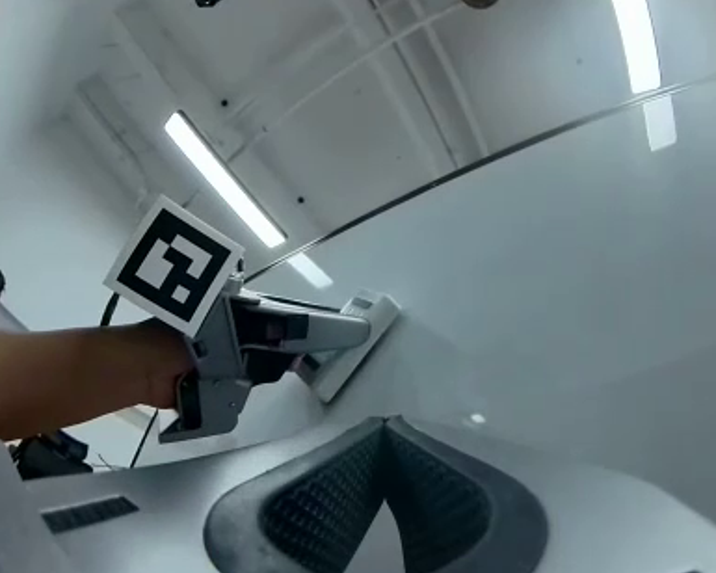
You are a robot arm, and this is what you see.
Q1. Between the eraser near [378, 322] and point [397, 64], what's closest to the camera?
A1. The eraser near [378, 322]

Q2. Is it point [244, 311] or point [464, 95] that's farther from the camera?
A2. Point [464, 95]

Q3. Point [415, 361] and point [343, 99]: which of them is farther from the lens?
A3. Point [343, 99]

